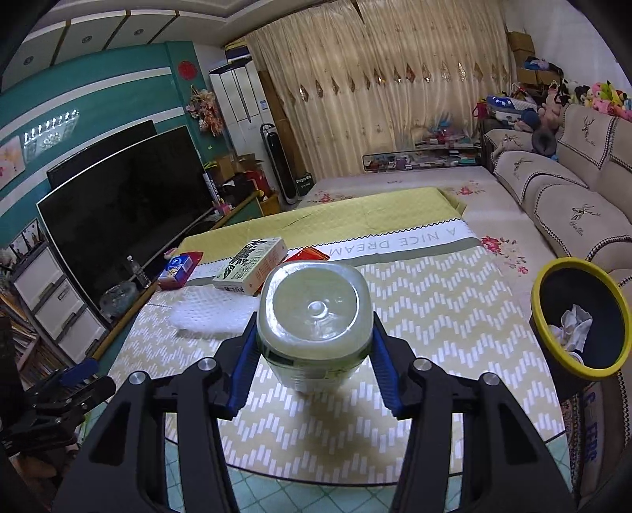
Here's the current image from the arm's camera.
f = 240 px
distance from camera to point (459, 193)? Use metres. A rough figure will do.
Answer: 1.55 meters
What's the camera's distance to point (342, 351)? Use metres. A rough figure will do.
Answer: 0.09 meters
Is point (456, 389) or point (172, 293) the nearer one?
Answer: Point (456, 389)
What is the direct line distance between point (382, 56) and point (342, 351)? Use metres. A rough figure will do.
Answer: 3.01 meters
Depth to point (382, 56), please. Use metres. A rough figure will do.
Answer: 1.90 meters
